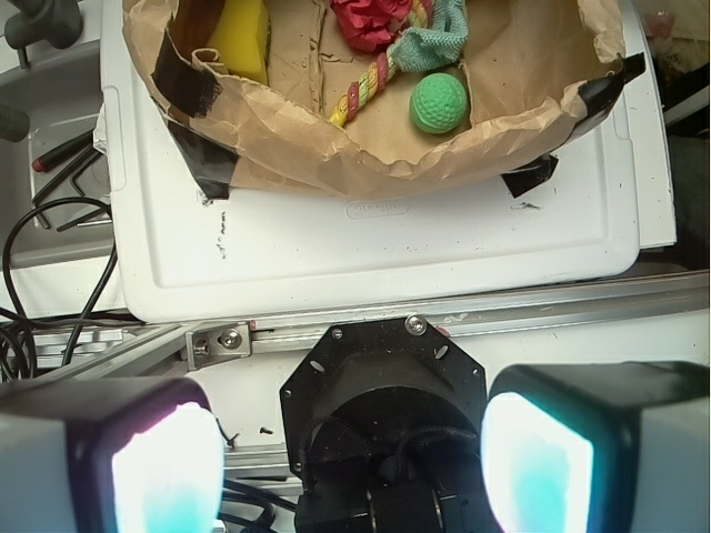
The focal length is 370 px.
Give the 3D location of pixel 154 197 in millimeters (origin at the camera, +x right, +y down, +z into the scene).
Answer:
(-145, -59, 286)

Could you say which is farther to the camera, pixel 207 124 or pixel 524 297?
pixel 524 297

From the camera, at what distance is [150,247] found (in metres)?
0.285

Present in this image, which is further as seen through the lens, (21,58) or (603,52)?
(21,58)

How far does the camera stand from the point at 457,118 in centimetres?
25.3

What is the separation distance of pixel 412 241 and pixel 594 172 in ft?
0.500

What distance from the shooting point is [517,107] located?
270 mm

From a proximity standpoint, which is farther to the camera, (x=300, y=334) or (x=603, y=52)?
(x=300, y=334)

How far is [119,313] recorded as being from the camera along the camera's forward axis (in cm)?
30.0

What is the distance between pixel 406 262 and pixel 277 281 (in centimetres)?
10.0

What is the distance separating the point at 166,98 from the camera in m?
0.169

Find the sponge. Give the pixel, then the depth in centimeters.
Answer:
[243,38], 24.6 centimeters

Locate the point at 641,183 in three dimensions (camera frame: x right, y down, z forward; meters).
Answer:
(0.238, -0.069, 0.269)

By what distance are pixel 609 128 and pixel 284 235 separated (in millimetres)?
268

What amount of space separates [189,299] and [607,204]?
0.333 meters

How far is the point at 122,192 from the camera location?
0.936ft

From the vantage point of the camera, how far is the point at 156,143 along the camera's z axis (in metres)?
0.285

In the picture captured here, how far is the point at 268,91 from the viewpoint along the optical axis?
154mm
